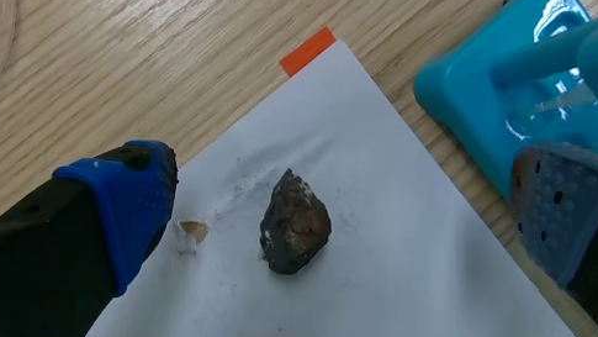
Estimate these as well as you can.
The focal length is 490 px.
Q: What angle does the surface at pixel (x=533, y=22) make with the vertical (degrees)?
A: approximately 88 degrees
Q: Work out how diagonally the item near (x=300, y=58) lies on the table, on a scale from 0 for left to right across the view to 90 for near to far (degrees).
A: approximately 38 degrees
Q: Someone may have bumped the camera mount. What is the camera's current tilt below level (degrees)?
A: approximately 82 degrees
